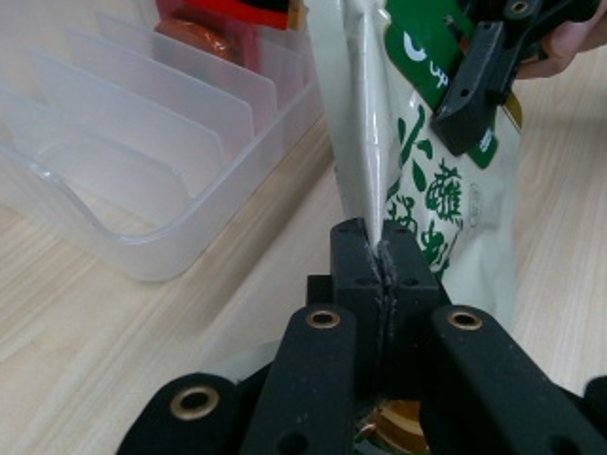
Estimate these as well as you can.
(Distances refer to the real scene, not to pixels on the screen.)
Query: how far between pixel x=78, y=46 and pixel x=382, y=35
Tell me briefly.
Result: Roughly 8.5 inches.
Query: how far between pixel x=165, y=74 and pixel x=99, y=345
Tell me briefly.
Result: Roughly 5.6 inches.
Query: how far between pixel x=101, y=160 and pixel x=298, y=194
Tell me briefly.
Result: Roughly 4.3 inches.
